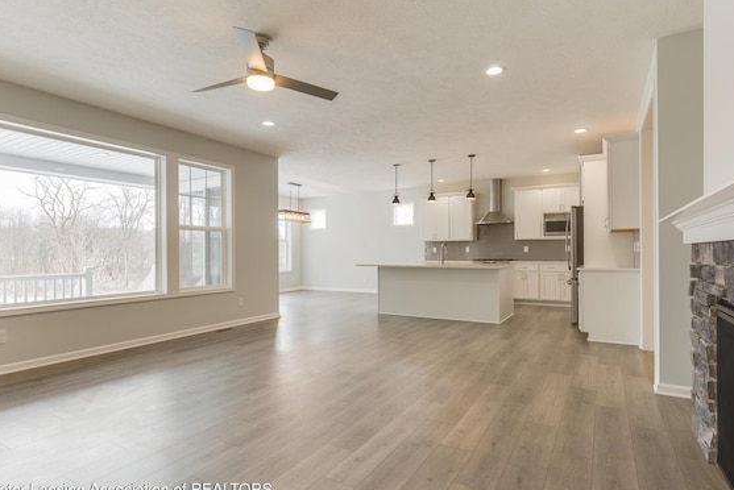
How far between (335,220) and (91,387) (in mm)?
8435

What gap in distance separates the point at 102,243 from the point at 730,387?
5555 mm

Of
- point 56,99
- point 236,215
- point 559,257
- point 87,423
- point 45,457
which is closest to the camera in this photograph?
point 45,457

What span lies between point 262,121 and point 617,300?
15.9 ft

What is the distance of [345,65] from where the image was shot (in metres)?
3.43

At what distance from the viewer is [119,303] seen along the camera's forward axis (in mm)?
4578

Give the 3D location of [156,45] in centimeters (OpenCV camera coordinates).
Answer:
(-165, -156, 302)

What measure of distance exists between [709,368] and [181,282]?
537cm

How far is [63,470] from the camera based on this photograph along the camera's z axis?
2074 millimetres

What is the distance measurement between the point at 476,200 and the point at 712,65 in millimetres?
7095

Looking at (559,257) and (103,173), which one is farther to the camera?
(559,257)

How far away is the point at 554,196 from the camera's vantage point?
322 inches

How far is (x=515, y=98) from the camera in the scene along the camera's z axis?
4.22 metres

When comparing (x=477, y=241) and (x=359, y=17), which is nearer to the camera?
(x=359, y=17)

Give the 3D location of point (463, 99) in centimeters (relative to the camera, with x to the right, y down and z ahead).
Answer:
(102, -156, 425)

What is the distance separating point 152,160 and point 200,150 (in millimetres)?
668

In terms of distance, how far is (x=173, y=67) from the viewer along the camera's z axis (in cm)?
340

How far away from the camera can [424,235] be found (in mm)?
9670

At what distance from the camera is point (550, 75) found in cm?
369

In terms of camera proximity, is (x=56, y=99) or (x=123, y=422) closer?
(x=123, y=422)

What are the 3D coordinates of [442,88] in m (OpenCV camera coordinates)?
(0.75, -1.56, 3.97)

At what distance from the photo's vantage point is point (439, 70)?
3.56 metres

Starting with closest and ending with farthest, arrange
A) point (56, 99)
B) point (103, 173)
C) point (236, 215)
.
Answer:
1. point (56, 99)
2. point (103, 173)
3. point (236, 215)
